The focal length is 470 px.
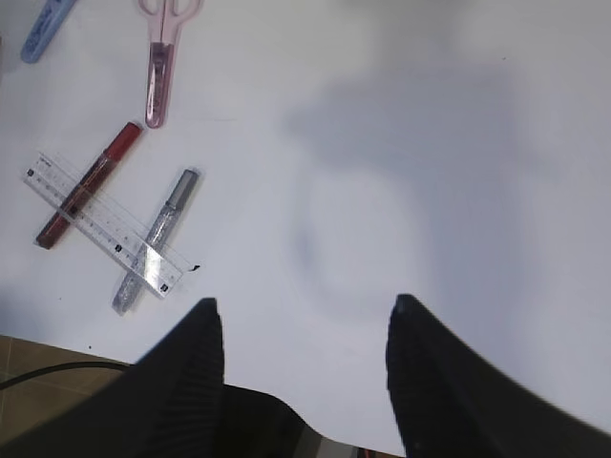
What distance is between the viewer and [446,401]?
0.078 m

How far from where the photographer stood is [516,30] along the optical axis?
0.344 m

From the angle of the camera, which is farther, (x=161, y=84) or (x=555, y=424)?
(x=161, y=84)

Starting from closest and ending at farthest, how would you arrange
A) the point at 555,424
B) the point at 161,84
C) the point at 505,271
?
the point at 555,424 → the point at 505,271 → the point at 161,84

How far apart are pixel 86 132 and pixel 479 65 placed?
1.052 ft

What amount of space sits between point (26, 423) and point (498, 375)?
1577 millimetres

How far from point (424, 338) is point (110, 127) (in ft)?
1.209

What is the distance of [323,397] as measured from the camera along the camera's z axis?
0.366 meters

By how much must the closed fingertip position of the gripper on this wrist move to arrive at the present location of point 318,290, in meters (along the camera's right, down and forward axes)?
(0.010, 0.037, 0.245)

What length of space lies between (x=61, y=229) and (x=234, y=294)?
0.156 meters

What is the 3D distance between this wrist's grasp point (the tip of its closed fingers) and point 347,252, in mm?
244

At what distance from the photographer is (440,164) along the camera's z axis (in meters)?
0.352

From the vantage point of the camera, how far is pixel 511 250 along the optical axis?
34.4 cm

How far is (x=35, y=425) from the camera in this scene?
1.305 metres

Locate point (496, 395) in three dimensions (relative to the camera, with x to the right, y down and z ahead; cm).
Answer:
(3.0, 2.9, 7.4)

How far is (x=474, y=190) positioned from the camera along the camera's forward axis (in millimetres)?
348

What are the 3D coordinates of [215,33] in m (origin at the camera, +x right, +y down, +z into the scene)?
(-0.074, -0.143, 0.381)

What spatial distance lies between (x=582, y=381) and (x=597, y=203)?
12.7 cm

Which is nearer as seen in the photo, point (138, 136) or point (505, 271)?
point (505, 271)

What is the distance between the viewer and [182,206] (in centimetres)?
38.0

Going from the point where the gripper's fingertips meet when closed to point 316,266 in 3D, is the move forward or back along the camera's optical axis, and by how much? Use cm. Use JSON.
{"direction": "forward", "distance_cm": 24.6}

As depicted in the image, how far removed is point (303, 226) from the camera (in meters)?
0.369

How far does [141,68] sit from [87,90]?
0.052 metres

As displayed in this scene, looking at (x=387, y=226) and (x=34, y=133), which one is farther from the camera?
(x=34, y=133)

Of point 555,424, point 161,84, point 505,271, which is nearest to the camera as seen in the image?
point 555,424

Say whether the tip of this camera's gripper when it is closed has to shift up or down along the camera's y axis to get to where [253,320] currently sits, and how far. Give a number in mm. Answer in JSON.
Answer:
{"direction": "down", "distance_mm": 62}

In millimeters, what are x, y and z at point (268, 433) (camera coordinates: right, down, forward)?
(-61, 356, 753)
